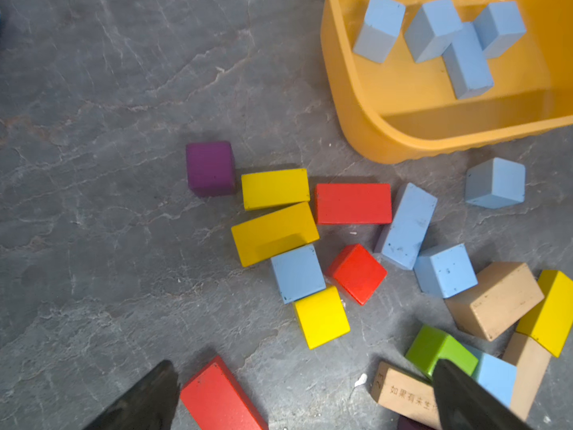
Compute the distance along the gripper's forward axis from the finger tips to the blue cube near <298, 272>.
8.0 cm
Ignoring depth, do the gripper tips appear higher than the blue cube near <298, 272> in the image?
no
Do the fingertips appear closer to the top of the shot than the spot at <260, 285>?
no
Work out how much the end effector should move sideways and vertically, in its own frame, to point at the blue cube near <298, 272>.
left 0.4 cm; down 2.6 cm
